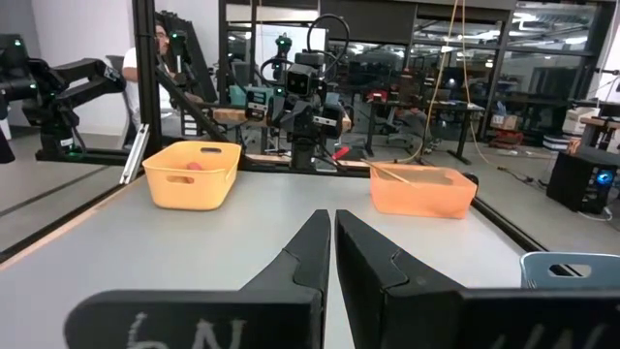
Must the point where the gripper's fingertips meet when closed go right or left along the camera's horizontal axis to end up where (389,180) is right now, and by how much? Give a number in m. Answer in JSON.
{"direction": "right", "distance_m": 0.142}

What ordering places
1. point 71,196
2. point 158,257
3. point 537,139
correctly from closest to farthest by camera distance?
point 158,257 → point 71,196 → point 537,139

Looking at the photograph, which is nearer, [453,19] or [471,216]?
[471,216]

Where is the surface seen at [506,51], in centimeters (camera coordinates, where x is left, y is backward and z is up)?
(-232.1, -364.6, 139.3)

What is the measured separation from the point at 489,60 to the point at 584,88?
48.21 inches

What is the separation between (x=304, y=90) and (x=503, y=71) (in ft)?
13.419

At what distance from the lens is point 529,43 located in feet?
12.029

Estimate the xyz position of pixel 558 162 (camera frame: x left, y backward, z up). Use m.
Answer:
(-2.311, -2.869, 0.079)

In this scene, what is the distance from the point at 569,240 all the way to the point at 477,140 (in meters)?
2.168

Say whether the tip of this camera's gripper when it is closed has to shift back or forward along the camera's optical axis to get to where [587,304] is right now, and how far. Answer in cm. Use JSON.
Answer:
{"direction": "back", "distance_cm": 7.3}

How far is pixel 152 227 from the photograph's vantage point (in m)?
0.475

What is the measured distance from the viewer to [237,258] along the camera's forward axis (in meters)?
0.405

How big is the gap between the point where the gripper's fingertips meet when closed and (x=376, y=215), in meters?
0.460

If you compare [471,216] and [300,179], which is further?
[300,179]

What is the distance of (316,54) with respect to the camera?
555 mm

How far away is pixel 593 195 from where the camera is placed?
2.595m

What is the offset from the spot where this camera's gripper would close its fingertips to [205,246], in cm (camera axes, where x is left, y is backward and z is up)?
(15.0, -32.0, -8.5)

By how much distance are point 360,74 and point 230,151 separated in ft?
9.722

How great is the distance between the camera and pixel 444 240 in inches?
18.88

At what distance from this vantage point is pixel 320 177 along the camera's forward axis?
0.717 m

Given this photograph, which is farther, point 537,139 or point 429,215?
point 537,139

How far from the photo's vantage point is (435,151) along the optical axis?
3725mm

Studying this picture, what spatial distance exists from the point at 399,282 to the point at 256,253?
375 millimetres

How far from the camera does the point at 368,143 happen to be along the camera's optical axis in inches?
136.23

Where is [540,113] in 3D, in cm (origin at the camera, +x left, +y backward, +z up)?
(-288.3, -386.6, 70.8)

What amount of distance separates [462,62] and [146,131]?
373.2 cm

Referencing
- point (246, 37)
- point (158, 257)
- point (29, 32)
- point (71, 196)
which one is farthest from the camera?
point (29, 32)
